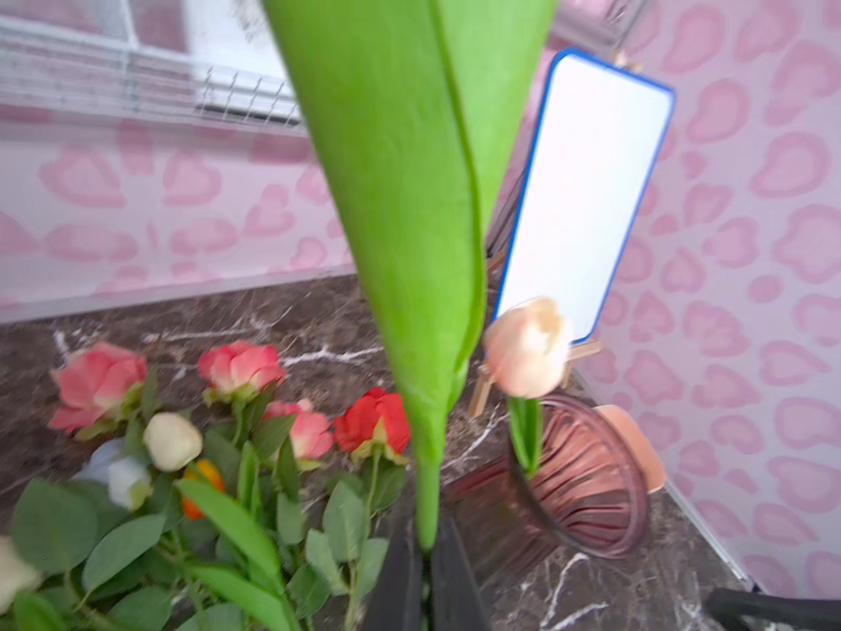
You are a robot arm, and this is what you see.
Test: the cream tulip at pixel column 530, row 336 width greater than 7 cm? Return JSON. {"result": false}
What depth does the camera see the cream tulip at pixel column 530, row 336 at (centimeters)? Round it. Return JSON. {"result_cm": 15}
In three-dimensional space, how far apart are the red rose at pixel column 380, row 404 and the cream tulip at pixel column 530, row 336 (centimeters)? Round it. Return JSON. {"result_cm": 26}
